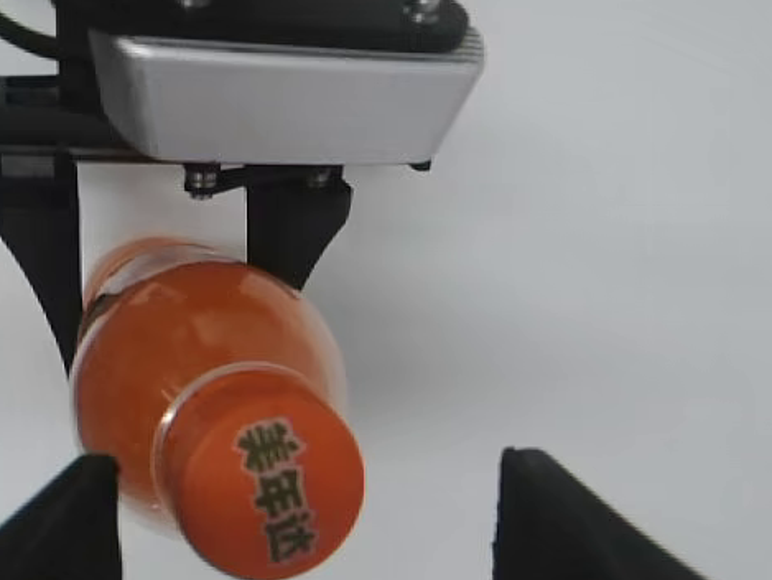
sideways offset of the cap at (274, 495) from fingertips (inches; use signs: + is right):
-0.2
